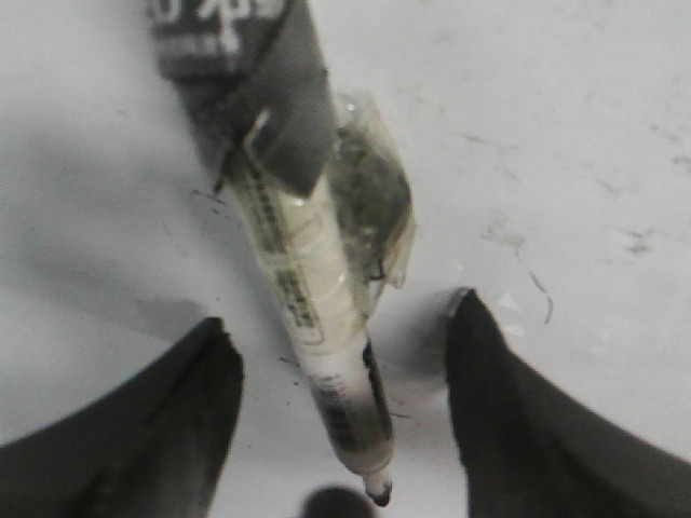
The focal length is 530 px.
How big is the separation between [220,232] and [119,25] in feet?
0.148

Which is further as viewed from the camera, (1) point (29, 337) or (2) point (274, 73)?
(1) point (29, 337)

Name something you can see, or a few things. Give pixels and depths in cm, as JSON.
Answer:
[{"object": "dark mount", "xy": [243, 77], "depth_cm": 6.7}, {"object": "pale cream cylindrical marker pen", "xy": [324, 313], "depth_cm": 9.4}]

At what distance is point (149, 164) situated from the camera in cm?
11.1

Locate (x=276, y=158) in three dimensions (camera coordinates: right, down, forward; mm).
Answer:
(-10, -11, 75)

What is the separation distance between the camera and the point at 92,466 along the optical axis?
0.066m

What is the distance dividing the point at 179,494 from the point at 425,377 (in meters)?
0.064

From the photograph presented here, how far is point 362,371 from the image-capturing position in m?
0.105

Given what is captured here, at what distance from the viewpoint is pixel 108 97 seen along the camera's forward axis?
105 mm

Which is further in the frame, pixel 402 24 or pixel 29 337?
pixel 29 337

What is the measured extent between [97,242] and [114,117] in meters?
0.033

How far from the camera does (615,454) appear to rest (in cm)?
6.8

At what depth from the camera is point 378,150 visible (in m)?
0.095

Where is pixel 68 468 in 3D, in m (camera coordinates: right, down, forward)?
(-0.034, 0.029, 0.065)

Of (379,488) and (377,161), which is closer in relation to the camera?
(377,161)

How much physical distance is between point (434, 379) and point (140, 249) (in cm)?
7.7

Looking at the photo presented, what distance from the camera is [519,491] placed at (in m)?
0.079

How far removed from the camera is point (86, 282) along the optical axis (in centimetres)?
13.3
